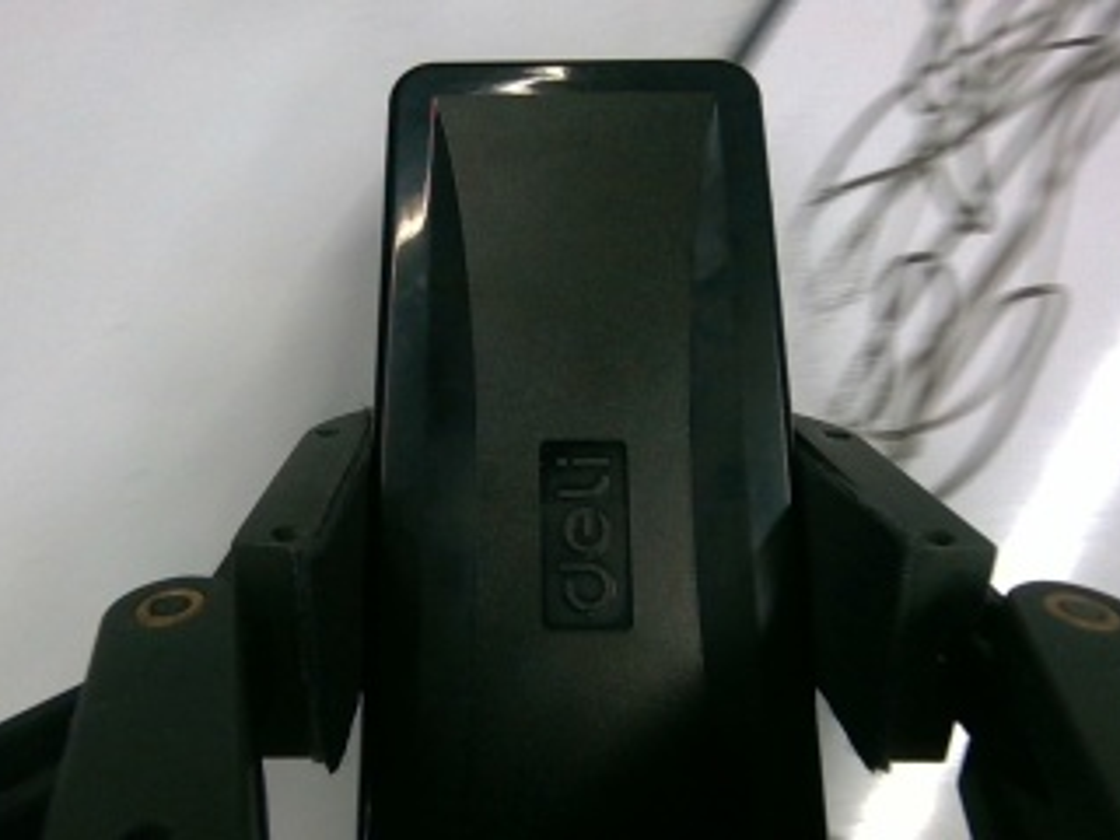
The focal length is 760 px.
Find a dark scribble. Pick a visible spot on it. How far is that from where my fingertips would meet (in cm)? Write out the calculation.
Where the fingertips would meet: at (572, 470), depth ≈ 11.4 cm
Dark scribble: at (925, 225), depth ≈ 12.1 cm
Forward = object depth − fingertip depth = 12.1 − 11.4 = 0.7 cm
Right of the fingertips ≈ 5.7 cm
Down from the fingertips ≈ -3.9 cm
Straight-line distance = √(forward² + right² + down²) = √(0.7² + 5.7² + (-3.9)²) = 6.9 cm
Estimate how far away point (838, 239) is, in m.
0.122
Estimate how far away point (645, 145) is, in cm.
8.7
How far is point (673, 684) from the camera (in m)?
0.072
